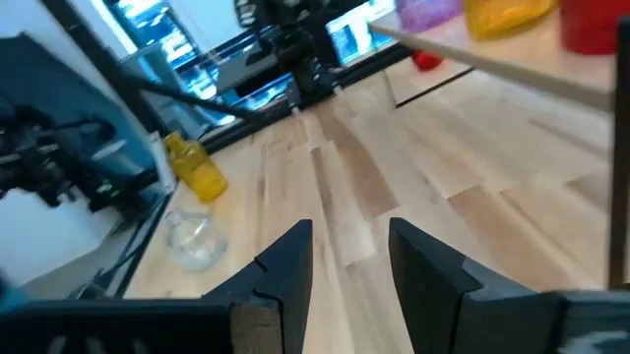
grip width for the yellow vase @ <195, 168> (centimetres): 6.0
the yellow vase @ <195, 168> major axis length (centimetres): 13.2
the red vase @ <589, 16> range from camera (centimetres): 15.7
